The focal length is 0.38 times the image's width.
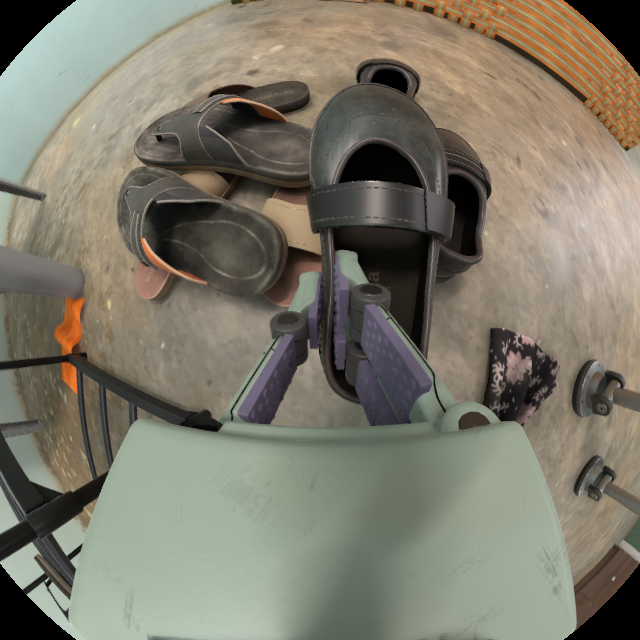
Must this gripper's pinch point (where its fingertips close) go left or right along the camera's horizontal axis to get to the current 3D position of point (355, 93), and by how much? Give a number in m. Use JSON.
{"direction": "right", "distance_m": 0.019}

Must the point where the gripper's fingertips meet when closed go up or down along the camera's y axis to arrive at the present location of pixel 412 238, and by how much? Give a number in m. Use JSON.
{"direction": "up", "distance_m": 0.043}

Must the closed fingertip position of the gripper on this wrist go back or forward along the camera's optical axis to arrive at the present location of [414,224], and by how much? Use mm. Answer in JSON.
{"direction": "back", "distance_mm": 28}

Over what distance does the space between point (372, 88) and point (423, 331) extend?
0.163m

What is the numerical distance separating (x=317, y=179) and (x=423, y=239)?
0.257 feet

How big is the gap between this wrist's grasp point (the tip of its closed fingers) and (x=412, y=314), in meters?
0.064

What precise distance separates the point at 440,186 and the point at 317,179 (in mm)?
70

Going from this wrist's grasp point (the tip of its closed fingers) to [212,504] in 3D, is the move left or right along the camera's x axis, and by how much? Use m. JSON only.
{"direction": "left", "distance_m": 0.020}

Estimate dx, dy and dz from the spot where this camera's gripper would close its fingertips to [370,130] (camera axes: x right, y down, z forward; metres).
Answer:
(0.025, -0.097, -0.023)

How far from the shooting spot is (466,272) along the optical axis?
0.240 m

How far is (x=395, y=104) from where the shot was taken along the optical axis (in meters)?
0.105

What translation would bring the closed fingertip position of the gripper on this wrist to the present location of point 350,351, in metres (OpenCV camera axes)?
(0.008, 0.024, -0.030)

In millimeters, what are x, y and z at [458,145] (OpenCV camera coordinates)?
(148, -186, 182)

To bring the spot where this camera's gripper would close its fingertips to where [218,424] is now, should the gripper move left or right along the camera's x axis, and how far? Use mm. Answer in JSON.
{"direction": "left", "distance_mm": 30}

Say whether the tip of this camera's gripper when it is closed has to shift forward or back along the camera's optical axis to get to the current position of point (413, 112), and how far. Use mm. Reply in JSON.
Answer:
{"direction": "back", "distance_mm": 24}

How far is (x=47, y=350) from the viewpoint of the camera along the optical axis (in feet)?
0.954

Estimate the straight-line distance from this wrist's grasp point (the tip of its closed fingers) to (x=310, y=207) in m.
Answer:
0.052

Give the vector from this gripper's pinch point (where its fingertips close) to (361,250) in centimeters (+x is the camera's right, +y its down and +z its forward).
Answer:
(2.3, -3.4, 2.2)

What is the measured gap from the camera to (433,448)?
1.33 inches

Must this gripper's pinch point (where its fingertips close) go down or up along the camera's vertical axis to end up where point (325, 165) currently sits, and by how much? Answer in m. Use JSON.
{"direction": "up", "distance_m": 0.074}
